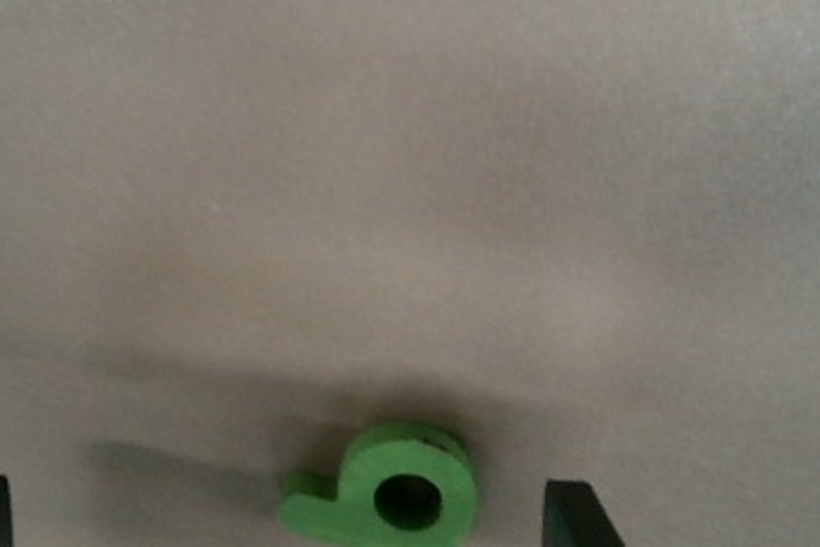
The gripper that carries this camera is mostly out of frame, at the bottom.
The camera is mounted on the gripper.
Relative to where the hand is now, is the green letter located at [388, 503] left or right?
right
